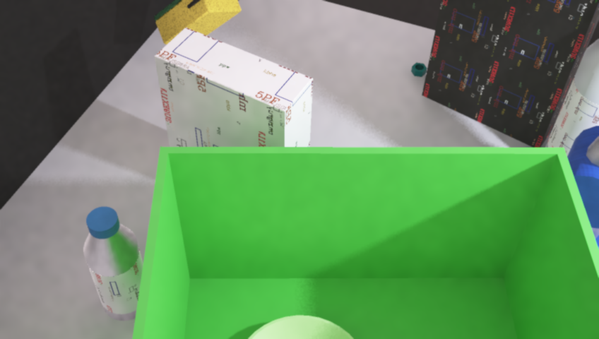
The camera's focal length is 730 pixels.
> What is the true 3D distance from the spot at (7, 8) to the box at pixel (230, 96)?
26.9 cm
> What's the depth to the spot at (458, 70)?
97.7 cm
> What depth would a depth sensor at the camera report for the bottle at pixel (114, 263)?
72.1 cm
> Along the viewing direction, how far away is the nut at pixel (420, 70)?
106.7 cm
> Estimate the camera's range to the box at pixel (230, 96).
77.0 cm
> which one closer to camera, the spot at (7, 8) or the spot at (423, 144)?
the spot at (7, 8)
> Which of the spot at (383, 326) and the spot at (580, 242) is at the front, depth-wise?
the spot at (580, 242)
